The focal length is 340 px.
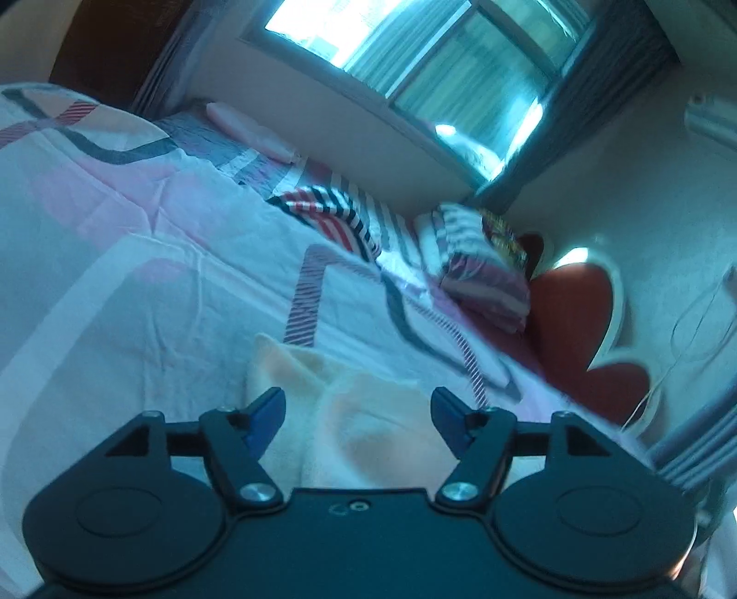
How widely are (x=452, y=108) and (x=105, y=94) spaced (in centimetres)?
203.7

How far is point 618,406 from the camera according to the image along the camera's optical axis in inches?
41.84

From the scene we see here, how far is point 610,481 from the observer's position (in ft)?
0.175

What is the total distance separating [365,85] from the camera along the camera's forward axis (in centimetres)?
156.0

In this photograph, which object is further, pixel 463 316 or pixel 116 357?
pixel 463 316

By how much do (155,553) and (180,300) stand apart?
0.195 meters

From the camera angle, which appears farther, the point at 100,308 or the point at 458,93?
the point at 458,93

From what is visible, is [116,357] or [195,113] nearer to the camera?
[116,357]

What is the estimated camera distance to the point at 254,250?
0.996ft

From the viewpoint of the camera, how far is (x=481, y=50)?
4.868 ft

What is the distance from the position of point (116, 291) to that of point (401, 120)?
187.4 centimetres

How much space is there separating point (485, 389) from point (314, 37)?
2.058 m

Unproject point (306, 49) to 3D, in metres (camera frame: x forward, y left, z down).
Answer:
(1.407, 0.288, -1.386)

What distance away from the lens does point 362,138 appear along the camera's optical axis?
5.627 feet

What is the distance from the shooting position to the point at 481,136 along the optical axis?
6.011 ft

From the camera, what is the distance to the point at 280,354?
229mm

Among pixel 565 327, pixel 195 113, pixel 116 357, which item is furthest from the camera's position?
pixel 565 327

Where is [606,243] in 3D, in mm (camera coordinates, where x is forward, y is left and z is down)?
(1517, -1364, -385)

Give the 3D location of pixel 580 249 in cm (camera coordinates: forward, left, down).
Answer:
(156.4, -118.8, -33.9)

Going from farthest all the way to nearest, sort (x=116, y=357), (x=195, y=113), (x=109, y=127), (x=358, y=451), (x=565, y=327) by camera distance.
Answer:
(x=565, y=327), (x=195, y=113), (x=109, y=127), (x=358, y=451), (x=116, y=357)

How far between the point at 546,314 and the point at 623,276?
47.9cm

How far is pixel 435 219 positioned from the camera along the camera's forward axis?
177.8 centimetres

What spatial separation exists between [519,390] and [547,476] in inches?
18.62
